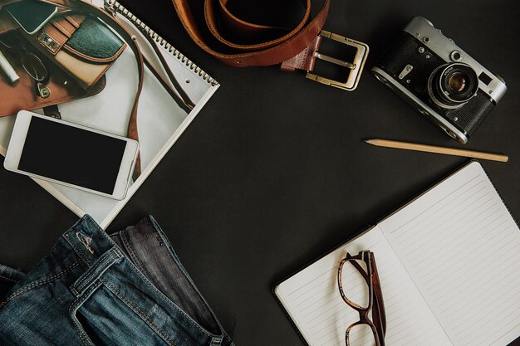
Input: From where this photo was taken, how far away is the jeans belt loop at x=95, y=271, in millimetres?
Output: 735 mm
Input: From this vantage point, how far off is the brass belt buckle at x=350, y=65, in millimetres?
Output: 760 mm
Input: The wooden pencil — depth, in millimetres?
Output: 769 mm
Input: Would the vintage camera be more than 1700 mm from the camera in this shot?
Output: nope
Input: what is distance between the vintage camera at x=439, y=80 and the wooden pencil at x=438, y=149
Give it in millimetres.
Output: 89 mm
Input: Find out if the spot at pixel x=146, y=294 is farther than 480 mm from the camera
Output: yep
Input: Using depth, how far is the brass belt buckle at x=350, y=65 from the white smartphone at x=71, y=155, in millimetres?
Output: 332 mm
